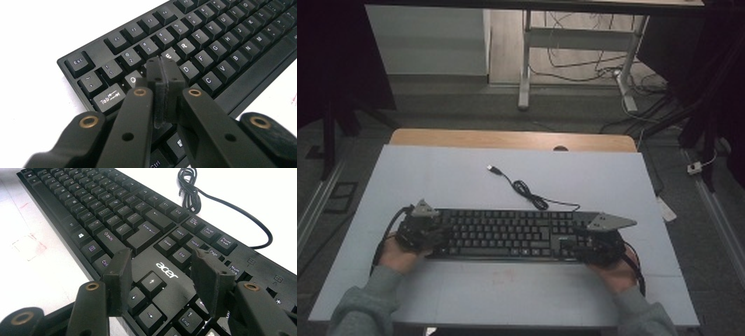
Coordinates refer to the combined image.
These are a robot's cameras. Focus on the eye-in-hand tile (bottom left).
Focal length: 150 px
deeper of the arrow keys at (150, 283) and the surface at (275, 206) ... The surface at (275, 206).
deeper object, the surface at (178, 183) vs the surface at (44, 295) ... The surface at (178, 183).
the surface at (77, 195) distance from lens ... 20.9 centimeters.
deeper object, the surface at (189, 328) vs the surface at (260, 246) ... The surface at (260, 246).
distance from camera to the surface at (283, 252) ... 16.3 centimeters.
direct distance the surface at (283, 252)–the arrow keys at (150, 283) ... 15.1 centimeters.
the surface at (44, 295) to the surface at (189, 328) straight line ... 13.5 centimeters.
